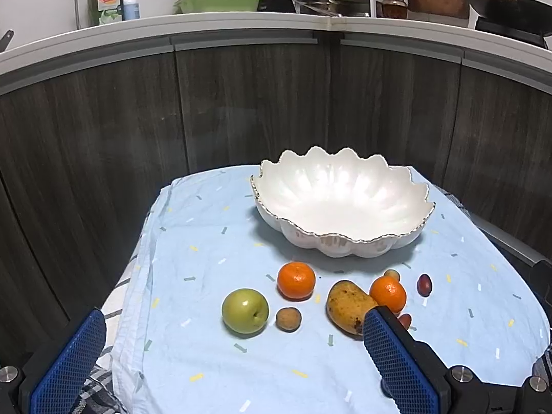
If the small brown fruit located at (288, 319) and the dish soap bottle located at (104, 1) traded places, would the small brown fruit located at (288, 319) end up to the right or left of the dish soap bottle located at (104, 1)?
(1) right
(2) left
2
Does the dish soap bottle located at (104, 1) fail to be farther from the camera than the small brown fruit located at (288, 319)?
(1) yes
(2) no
2
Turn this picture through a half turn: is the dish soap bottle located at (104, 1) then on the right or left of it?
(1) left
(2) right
2
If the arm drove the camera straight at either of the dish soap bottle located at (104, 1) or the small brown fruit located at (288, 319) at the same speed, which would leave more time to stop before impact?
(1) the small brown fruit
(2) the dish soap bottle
2
